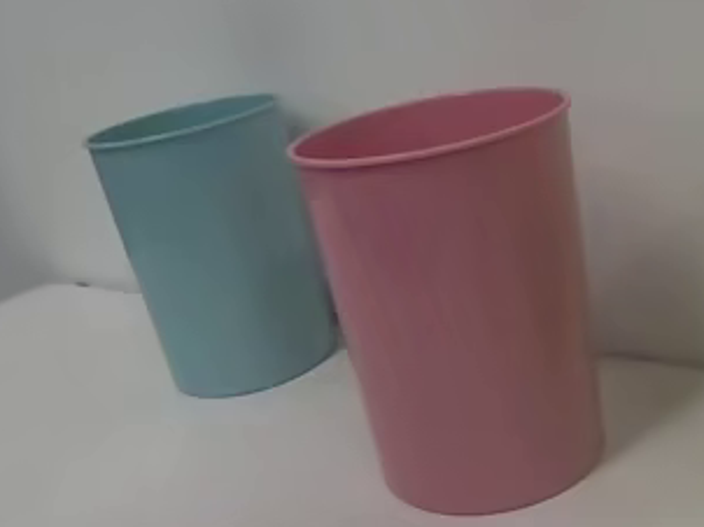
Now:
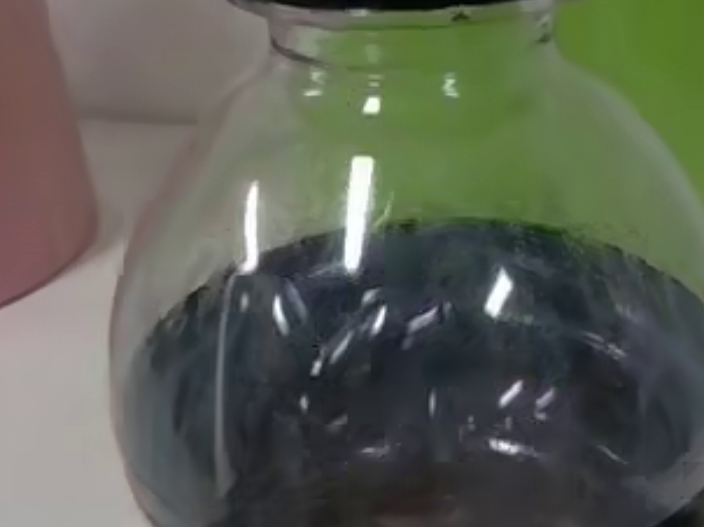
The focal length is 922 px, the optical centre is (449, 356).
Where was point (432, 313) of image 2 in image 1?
out of view
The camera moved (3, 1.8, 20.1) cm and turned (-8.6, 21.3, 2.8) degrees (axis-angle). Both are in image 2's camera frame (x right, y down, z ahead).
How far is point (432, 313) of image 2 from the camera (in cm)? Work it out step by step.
Same point in image 1: out of view, so can't triangulate
Estimated depth ≈ 7.8 cm
